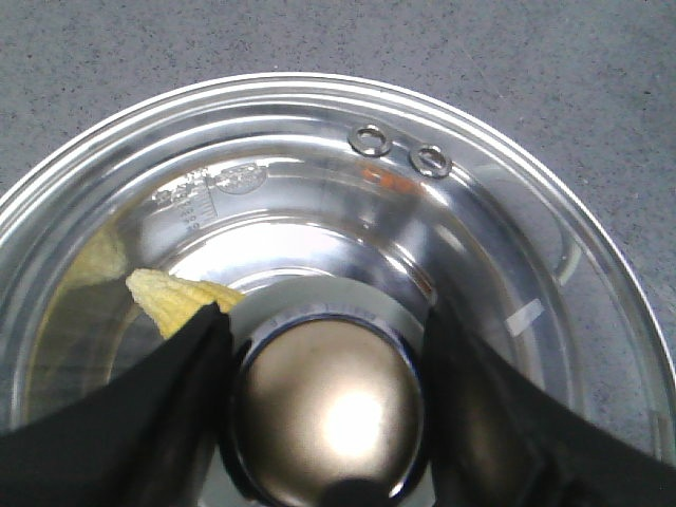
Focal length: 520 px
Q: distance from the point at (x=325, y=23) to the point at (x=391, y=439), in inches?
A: 16.6 in
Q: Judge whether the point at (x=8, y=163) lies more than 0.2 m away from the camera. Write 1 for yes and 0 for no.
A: 1
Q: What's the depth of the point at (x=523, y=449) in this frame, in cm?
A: 7.3 cm
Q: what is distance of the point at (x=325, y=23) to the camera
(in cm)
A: 45.8 cm
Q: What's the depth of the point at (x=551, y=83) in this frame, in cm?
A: 45.1 cm
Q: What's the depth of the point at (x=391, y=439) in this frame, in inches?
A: 3.9 in
